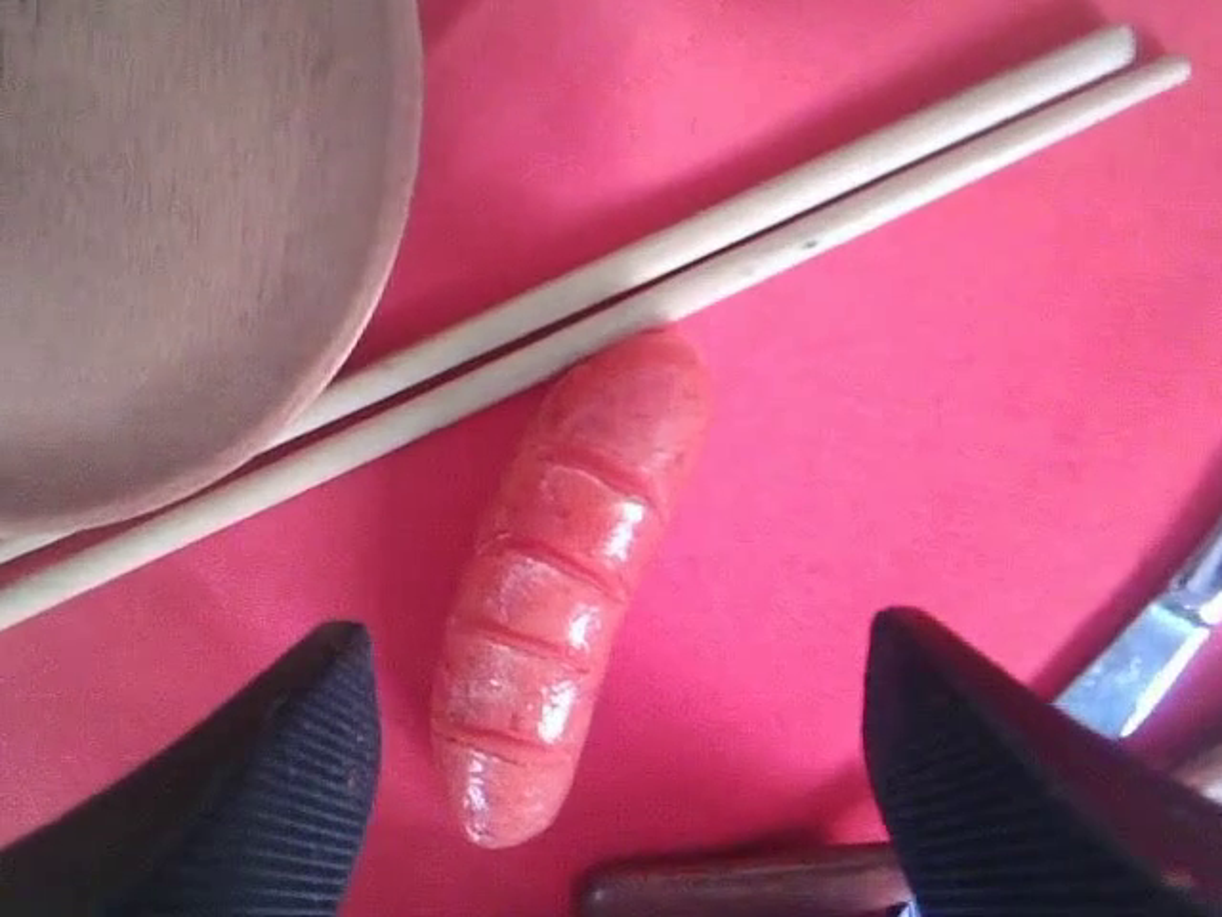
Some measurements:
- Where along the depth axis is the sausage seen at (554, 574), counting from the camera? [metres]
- about 0.149 metres
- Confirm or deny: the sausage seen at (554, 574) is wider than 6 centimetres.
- no
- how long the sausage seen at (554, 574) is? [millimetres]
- about 88 millimetres
